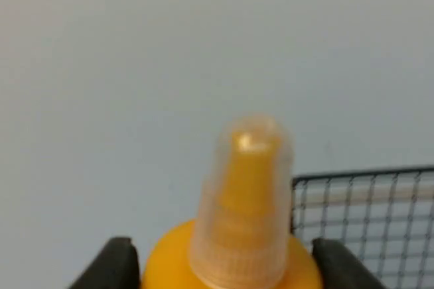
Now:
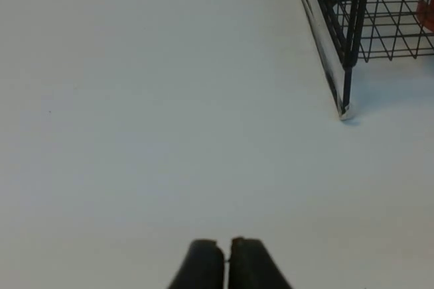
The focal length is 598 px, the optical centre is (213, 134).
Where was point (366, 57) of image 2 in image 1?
out of view
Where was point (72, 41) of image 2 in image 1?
out of view
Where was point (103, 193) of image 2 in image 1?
out of view
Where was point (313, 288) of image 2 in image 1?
out of view
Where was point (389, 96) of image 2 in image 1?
out of view
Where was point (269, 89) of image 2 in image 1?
out of view
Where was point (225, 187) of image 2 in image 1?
out of view
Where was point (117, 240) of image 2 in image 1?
out of view
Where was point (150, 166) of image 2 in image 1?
out of view
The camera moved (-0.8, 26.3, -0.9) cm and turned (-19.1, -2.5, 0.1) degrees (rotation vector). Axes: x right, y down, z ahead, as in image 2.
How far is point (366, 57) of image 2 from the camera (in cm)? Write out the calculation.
Match in image 1: out of view, so can't triangulate
Estimated depth ~ 40.3 cm
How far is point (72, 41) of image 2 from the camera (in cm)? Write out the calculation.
Match in image 1: out of view, so can't triangulate
Estimated depth ~ 43.4 cm
